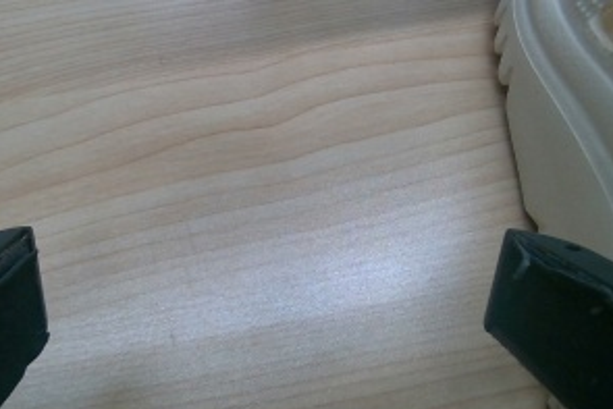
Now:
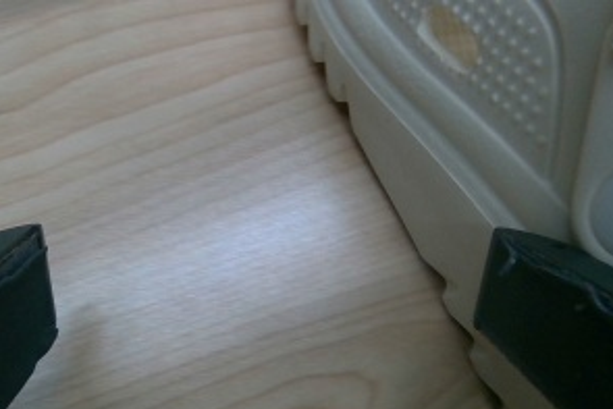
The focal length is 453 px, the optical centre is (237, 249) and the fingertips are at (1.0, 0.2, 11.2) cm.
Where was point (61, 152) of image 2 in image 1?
[308, 165]
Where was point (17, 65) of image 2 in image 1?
[270, 90]
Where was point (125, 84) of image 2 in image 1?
[360, 114]
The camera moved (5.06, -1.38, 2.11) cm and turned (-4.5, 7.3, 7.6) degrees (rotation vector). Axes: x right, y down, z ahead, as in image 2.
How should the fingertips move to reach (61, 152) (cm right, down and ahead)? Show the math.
In image 1: (308, 165)
Lens distortion: small
With the camera's turn undone = (308, 165) rotated by (4.5, -7.3, -7.6) degrees = (236, 124)
Shift in x = 236 − 61 = 175 px
Pixels from centre = 236 − 237 = -1 px
Depth = (focal length × move right − pixels from centre × move ahead) / shift = (453 × 5.06 − (-1) × 2.11) / 175 = (2292.18 − (-2.11)) / 175 = 2294.29 / 175 = 13.1 cm
Right of the camera = (x − centre x) × depth / focal length = (61 − 237) × 13.1 / 453 = -5.1 cm
Down from the camera = (y − centre y) × depth / focal length = (152 − 249) × 13.1 / 453 = -2.8 cm
From the fingertips = (right, down, depth) − fingertips = (-5.1, -2.8, 13.1) − (1.0, 0.2, 11.2) = (-6.1, -3.0, 1.9) cm
Is that point where the fingertips would close? no
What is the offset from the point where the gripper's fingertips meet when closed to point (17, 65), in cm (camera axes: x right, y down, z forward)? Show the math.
In image 1: (270, 90)
Lens distortion: small
With the camera's turn undone = (270, 90) rotated by (4.5, -7.3, -7.6) degrees = (188, 49)
Shift in x = 188 − 17 = 171 px
Pixels from centre = 188 − 237 = -49 px
Depth = (focal length × move right − pixels from centre × move ahead) / shift = (453 × 5.06 − (-49) × 2.11) / 171 = (2292.18 − (-103.39)) / 171 = 2395.57 / 171 = 14.0 cm
Right of the camera ≈ -6.9 cm
Down from the camera ≈ -5.8 cm
From the fingertips = (right, down, depth) − fingertips = (-6.9, -5.8, 14.0) − (1.0, 0.2, 11.2) = (-7.9, -6.0, 2.8) cm
Is that point where the fingertips would close? no
